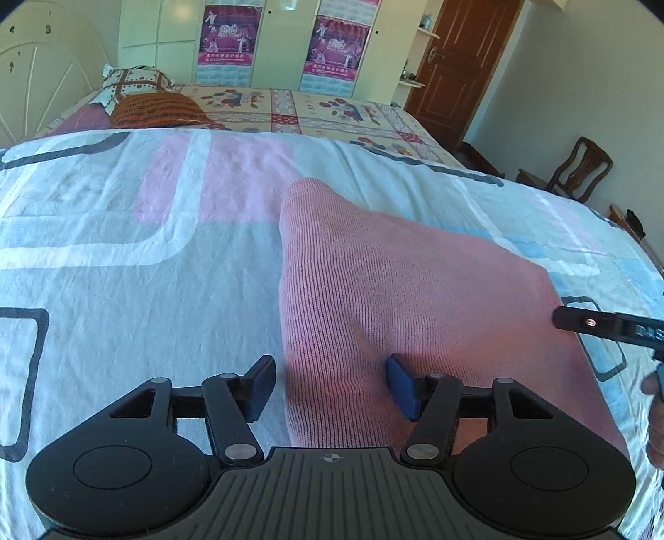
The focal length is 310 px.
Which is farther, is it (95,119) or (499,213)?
(95,119)

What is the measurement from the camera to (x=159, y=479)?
46 millimetres

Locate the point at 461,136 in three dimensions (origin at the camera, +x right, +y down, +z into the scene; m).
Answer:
(1.412, -1.675, 2.914)

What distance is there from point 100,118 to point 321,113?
98.3 cm

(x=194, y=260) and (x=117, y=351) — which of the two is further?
(x=194, y=260)

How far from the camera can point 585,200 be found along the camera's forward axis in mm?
1722

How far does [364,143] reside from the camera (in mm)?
1155

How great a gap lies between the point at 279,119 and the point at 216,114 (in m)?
0.268

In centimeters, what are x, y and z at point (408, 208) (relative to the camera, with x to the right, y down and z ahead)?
(8.0, -8.4, 31.4)

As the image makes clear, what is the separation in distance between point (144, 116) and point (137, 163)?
857mm

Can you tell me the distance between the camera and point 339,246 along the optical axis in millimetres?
181

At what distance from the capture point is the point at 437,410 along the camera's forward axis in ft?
0.250

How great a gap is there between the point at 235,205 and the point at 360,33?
7.113ft

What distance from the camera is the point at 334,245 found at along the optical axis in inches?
7.13

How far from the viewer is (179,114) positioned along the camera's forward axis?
2.928ft

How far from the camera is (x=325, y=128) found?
1172 mm

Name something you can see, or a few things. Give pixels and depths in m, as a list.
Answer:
- pink knitted garment (398, 290): 0.171 m
- floral quilt (332, 108): 1.372 m
- white sheet (124, 257): 0.196 m

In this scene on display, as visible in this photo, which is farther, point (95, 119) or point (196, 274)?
point (95, 119)
